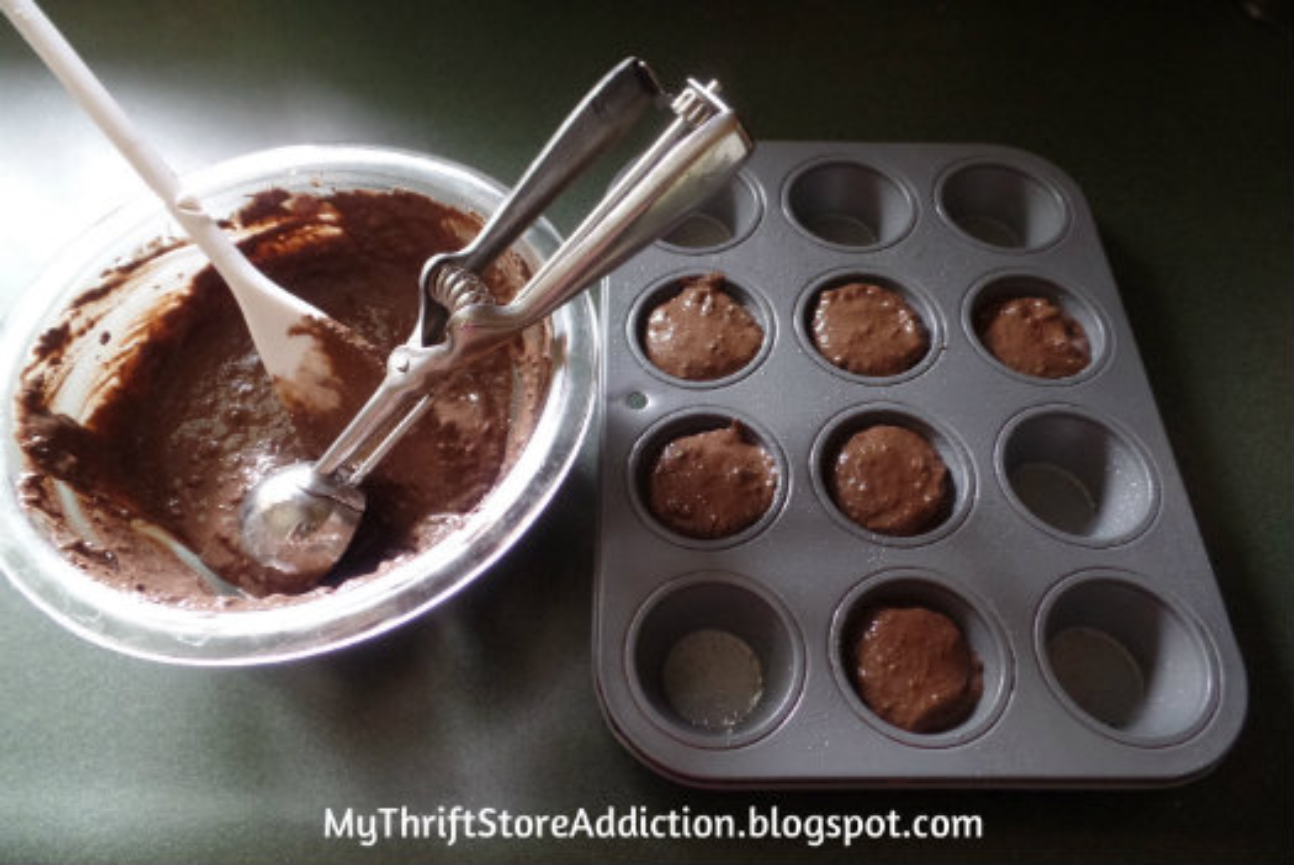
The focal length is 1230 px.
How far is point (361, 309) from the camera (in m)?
0.429
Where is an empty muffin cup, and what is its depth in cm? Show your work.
Pixel: (1125, 659)
Edge pixels: (1048, 595), (1204, 723)
Size in the image = sqrt((1204 - 1048)^2 + (723 - 595)^2) = 202 px
Real size: about 6.4 cm
Distance = focal length * real size / size in the image = 1230 * 6.4 / 202 = 39.0 cm
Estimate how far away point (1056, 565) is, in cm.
39.0
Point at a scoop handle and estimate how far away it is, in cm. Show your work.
Pixel: (568, 156)
Edge pixels: (467, 269), (647, 65)
Size in the image = sqrt((647 - 467)^2 + (269 - 65)^2) = 272 px
Real size: about 7.4 cm
Distance = focal length * real size / size in the image = 1230 * 7.4 / 272 = 33.5 cm
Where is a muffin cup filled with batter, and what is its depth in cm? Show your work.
Pixel: (920, 659)
Edge pixels: (849, 595), (992, 720)
Size in the image = sqrt((992 - 849)^2 + (720 - 595)^2) = 190 px
Real size: about 5.9 cm
Distance = focal length * real size / size in the image = 1230 * 5.9 / 190 = 38.2 cm
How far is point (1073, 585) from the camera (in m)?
0.387
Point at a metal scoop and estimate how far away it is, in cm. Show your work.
Pixel: (469, 311)
Edge pixels: (252, 553), (711, 85)
Size in the image = sqrt((711 - 252)^2 + (553 - 85)^2) = 656 px
Real size: about 17.9 cm
Distance = focal length * real size / size in the image = 1230 * 17.9 / 656 = 33.6 cm
